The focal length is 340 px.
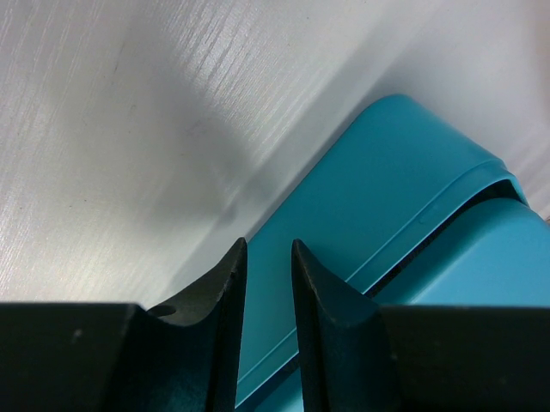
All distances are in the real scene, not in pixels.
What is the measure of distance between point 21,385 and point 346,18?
0.414 ft

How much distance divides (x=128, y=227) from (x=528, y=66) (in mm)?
219

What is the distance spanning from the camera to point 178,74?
0.102 m

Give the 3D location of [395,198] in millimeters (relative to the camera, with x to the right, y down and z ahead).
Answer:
(46, -3, 128)

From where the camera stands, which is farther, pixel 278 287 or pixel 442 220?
pixel 278 287

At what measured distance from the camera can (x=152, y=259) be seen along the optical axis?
15.1 cm

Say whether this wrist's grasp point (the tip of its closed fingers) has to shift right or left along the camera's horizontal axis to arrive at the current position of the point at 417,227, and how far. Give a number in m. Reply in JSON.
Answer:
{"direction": "right", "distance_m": 0.054}

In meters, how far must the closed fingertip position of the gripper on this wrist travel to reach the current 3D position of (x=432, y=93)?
0.108

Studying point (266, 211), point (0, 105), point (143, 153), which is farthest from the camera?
point (266, 211)

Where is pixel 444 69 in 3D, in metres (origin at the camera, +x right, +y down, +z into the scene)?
(0.078, -0.064, 0.154)

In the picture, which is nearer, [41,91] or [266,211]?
[41,91]

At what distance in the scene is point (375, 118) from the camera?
144 millimetres

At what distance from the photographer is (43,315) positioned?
0.034m

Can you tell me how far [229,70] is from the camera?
108mm

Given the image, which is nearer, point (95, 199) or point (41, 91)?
point (41, 91)

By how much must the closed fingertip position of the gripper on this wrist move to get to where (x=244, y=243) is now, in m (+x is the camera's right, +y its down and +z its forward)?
(-0.010, -0.004, -0.009)

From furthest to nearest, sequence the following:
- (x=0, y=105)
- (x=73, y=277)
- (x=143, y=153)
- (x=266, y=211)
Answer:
(x=266, y=211), (x=73, y=277), (x=143, y=153), (x=0, y=105)

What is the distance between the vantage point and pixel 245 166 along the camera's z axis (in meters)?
0.139

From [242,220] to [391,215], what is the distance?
0.224 ft

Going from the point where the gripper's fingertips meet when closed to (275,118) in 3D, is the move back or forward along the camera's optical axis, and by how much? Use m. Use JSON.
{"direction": "back", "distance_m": 0.020}

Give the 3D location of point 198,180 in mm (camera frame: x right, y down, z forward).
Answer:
(-31, -11, 133)

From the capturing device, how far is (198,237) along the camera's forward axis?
0.155 m

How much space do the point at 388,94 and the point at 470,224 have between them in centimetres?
6.7

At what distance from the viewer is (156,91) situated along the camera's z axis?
0.102 metres

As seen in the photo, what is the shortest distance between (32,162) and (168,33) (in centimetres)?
5.6

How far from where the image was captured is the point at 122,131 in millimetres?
106

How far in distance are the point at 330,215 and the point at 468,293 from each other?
0.203 feet
